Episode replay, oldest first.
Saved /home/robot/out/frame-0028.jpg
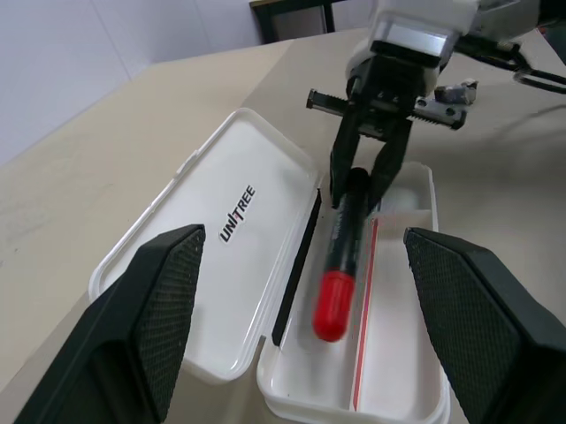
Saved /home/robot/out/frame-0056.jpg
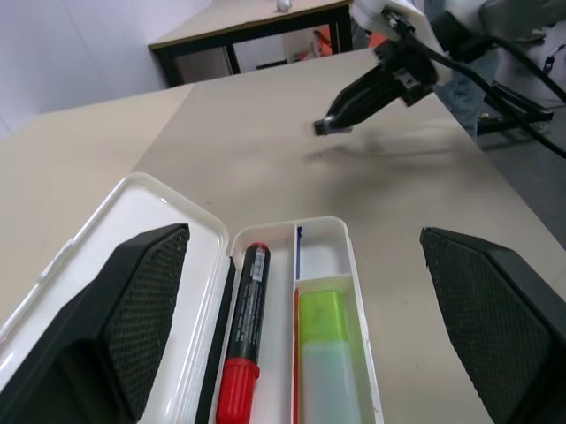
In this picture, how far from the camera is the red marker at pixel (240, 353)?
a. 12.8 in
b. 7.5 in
b

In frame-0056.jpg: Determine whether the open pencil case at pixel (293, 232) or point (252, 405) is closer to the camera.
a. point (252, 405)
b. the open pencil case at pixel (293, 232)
a

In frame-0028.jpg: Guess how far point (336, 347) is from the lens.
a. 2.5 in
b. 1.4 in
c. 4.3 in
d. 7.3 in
d

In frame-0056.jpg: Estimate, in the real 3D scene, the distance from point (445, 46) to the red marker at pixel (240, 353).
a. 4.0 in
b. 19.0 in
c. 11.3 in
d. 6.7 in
c

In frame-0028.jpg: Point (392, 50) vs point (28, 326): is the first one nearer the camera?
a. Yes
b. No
a

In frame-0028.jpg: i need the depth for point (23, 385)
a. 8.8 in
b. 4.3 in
a

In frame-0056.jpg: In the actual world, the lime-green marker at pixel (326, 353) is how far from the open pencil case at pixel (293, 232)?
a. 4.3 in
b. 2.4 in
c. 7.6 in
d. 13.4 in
a

